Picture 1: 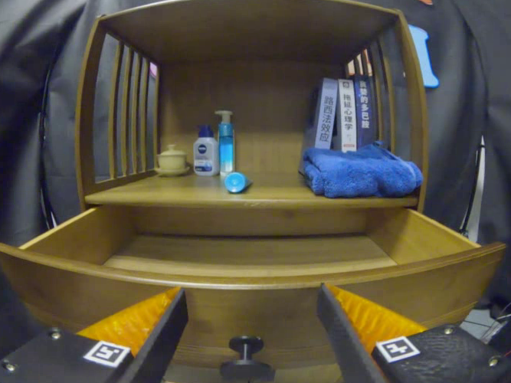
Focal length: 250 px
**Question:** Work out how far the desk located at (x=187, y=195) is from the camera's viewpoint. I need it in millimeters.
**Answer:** 373mm

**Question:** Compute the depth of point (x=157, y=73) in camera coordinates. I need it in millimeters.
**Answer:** 611mm

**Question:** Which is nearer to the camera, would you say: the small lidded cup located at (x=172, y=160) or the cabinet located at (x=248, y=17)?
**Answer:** the cabinet

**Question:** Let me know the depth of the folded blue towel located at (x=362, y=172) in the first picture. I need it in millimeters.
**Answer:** 330mm

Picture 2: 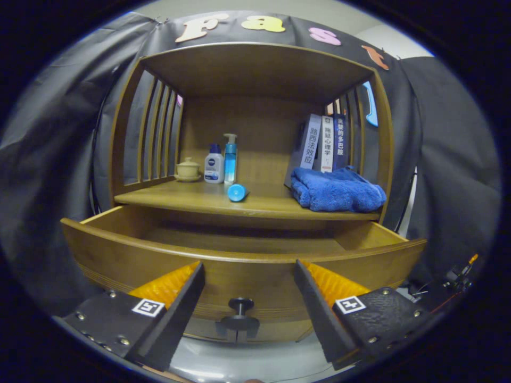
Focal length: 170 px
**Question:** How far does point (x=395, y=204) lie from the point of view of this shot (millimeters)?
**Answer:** 729mm

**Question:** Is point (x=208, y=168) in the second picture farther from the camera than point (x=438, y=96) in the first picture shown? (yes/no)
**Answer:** no

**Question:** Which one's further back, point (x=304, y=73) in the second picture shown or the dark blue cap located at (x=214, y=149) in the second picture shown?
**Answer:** the dark blue cap located at (x=214, y=149) in the second picture shown

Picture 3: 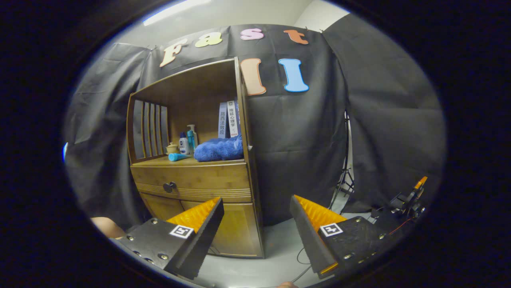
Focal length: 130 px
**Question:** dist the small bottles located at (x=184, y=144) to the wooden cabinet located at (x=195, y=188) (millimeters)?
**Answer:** 380mm

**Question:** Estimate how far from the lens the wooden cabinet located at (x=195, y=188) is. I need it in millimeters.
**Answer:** 380mm

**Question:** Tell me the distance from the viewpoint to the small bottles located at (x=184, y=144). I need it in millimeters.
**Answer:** 645mm

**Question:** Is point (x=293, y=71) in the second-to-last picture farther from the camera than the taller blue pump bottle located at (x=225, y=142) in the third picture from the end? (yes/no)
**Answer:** no

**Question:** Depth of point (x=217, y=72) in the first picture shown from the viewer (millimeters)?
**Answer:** 642mm

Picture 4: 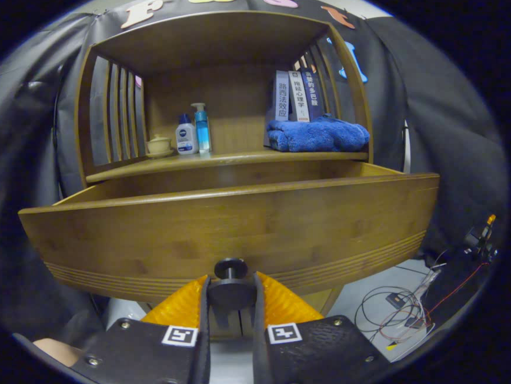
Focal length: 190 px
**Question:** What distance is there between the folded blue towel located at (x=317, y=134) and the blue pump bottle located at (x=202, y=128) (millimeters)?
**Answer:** 376mm

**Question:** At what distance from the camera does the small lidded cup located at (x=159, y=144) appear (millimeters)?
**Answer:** 505mm

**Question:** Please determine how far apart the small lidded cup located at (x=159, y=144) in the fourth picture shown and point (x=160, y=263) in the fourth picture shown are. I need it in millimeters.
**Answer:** 485mm

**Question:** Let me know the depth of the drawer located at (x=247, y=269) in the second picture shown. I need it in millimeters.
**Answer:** 144mm

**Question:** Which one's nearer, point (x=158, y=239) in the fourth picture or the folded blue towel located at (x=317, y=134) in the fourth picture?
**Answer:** point (x=158, y=239) in the fourth picture

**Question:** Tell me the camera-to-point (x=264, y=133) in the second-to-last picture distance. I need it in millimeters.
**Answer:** 745mm

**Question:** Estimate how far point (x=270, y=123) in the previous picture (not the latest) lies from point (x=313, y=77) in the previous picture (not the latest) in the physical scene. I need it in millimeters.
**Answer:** 494mm

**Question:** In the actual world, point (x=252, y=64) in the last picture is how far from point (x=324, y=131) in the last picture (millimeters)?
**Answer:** 509mm

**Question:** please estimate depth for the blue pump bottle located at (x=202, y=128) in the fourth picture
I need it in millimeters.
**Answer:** 541mm

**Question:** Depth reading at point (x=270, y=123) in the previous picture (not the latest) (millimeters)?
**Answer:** 741mm

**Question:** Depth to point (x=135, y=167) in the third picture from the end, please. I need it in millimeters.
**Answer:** 587mm

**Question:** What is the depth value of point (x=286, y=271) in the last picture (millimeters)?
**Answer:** 148mm

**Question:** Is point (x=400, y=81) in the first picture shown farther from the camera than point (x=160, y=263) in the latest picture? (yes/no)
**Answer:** yes

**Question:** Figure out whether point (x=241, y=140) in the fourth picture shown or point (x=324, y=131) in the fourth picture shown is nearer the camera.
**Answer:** point (x=324, y=131) in the fourth picture shown

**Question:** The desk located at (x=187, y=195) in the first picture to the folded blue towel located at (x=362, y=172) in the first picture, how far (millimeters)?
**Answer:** 260mm

